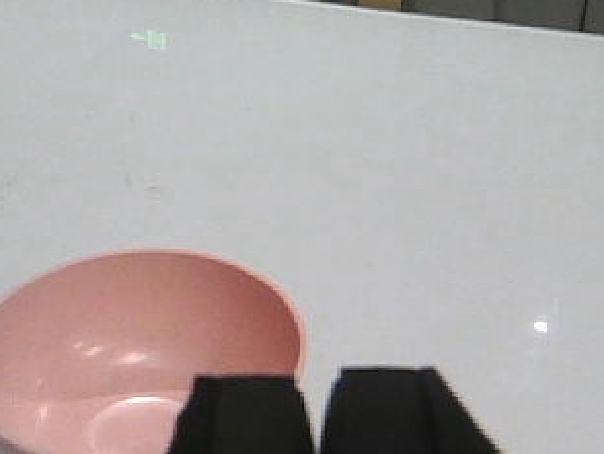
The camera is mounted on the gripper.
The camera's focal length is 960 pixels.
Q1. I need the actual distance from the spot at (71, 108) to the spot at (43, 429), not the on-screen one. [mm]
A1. 354 mm

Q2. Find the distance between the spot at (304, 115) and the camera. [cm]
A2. 71.2 cm

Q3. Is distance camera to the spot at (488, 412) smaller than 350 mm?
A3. No

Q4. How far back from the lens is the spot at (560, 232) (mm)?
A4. 588 mm

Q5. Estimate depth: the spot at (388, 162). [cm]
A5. 65.5 cm

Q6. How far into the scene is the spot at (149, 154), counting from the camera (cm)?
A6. 65.1 cm

